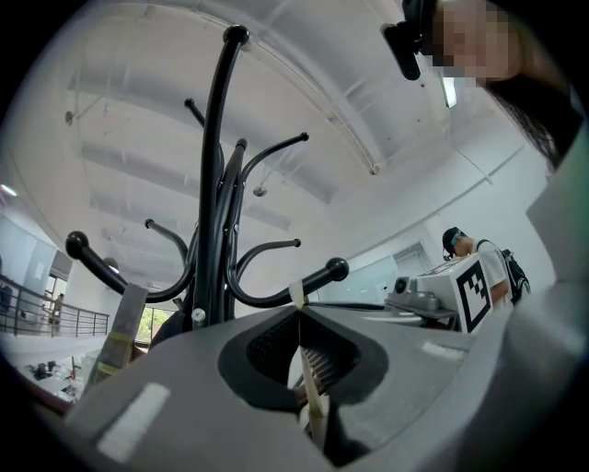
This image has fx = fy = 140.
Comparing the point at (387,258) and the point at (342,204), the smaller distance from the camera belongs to the point at (342,204).
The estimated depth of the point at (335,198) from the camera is 303 centimetres.
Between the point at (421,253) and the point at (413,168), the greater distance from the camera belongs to the point at (421,253).
